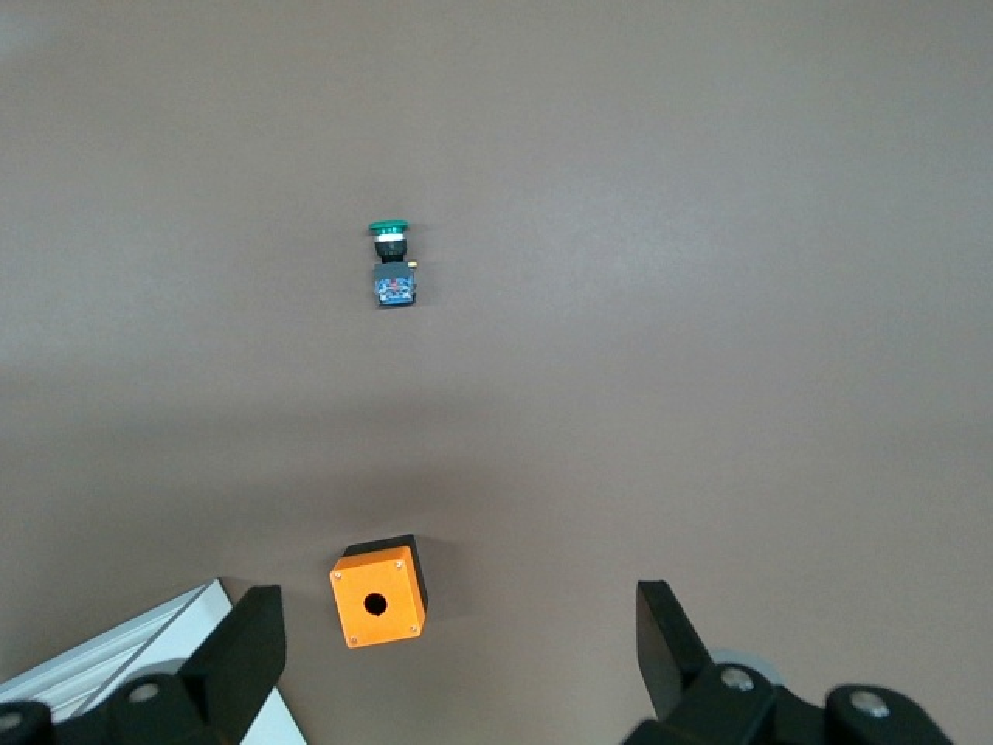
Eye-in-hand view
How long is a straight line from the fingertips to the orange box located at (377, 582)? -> 42.9 centimetres.
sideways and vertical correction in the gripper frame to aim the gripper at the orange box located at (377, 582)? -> Left by 10.0 centimetres, then down by 17.9 centimetres.
